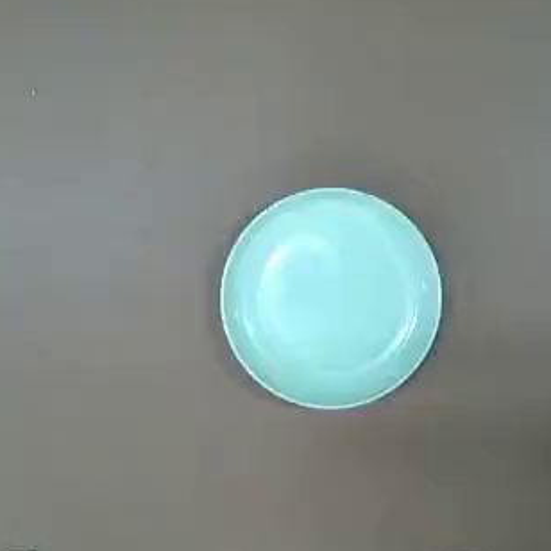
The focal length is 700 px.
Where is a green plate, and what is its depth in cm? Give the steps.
Location: (330, 281)
Edges: (220, 298), (440, 298)
Span in the image = 440 - 220 = 220 px
Physical span ≈ 20.0 cm
Depth = focal length * physical span / span in the image = 700 * 20.0 / 220 = 63.6 cm
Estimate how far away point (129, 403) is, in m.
0.67
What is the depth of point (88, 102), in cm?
64.3
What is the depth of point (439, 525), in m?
0.67
